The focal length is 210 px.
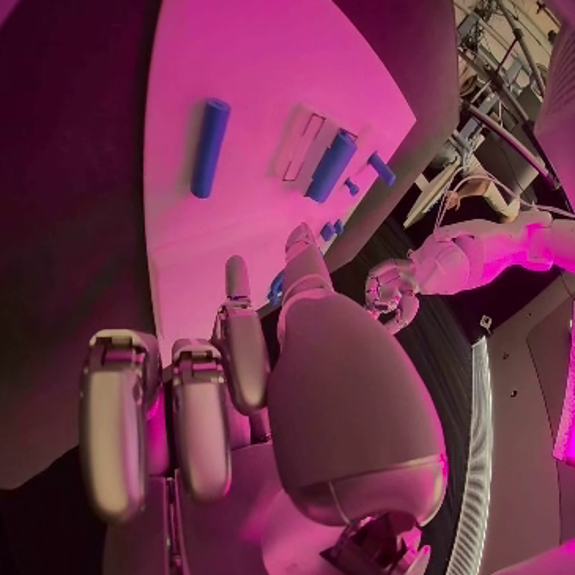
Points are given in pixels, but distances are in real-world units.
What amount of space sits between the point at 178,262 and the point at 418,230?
2.536 metres

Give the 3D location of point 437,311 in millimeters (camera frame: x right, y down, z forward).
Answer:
(1602, 166, 1953)

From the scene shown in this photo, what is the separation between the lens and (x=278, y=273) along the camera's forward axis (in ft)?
1.234

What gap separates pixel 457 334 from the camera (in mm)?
2075

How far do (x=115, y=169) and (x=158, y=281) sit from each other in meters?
0.097

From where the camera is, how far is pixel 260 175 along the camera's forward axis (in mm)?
178

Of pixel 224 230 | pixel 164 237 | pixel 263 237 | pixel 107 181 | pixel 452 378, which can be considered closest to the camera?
pixel 107 181

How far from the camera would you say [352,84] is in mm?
160

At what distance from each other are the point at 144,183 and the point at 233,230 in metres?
0.105

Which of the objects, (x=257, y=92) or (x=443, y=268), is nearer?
(x=257, y=92)

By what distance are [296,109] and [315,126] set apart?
1.9 centimetres

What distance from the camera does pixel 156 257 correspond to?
15.2 centimetres

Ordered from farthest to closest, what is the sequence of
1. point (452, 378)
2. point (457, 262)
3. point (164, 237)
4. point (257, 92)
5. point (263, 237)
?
point (452, 378)
point (457, 262)
point (263, 237)
point (164, 237)
point (257, 92)

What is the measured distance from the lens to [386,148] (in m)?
0.298

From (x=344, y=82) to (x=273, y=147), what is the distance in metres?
0.080

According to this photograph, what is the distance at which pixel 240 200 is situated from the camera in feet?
0.598

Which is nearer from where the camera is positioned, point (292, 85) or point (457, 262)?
point (292, 85)

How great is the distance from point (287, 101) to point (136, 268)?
155 millimetres

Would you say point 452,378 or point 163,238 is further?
point 452,378

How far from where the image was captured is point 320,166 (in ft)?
0.630

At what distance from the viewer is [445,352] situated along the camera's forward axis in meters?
1.705

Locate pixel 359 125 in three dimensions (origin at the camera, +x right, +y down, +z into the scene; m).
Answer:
(0.081, -0.149, 0.211)

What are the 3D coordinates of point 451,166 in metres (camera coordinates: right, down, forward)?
(1.232, -0.770, 1.261)
